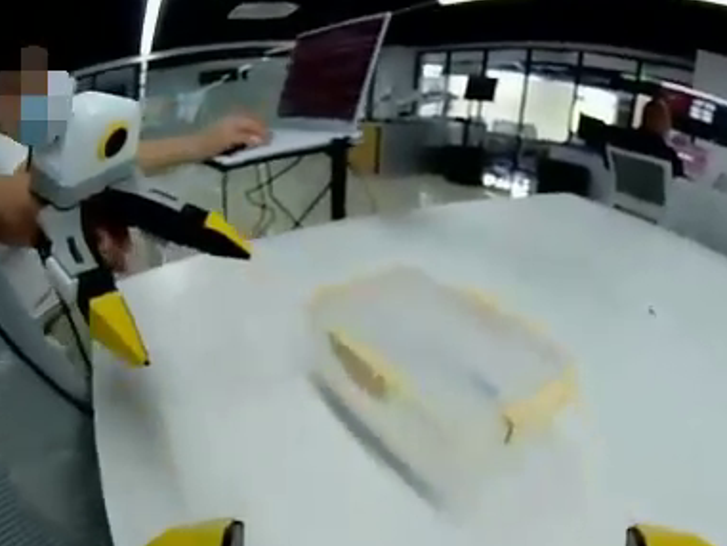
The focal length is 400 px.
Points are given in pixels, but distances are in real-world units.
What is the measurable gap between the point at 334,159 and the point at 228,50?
5.338 m

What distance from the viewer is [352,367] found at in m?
0.236

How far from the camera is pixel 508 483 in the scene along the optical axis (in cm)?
21.2

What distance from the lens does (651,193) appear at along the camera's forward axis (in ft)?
5.766

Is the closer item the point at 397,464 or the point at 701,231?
the point at 397,464

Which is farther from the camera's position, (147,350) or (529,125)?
(529,125)

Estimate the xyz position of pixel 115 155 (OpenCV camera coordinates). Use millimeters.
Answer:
(-172, -89, 234)

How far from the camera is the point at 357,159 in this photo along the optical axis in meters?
5.116

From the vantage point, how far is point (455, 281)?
1.584 ft

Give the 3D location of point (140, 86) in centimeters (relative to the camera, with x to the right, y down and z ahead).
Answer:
(-313.1, -269.5, 456.2)

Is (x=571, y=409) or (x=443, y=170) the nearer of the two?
(x=571, y=409)

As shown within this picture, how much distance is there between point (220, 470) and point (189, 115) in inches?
226.48

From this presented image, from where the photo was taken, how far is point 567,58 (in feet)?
13.288

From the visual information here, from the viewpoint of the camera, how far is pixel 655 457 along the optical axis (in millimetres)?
213

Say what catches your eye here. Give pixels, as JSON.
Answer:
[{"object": "container", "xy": [439, 363]}]

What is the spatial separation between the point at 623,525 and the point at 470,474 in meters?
0.105

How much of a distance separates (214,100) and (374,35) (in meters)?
5.232

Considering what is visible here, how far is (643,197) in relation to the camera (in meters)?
1.820
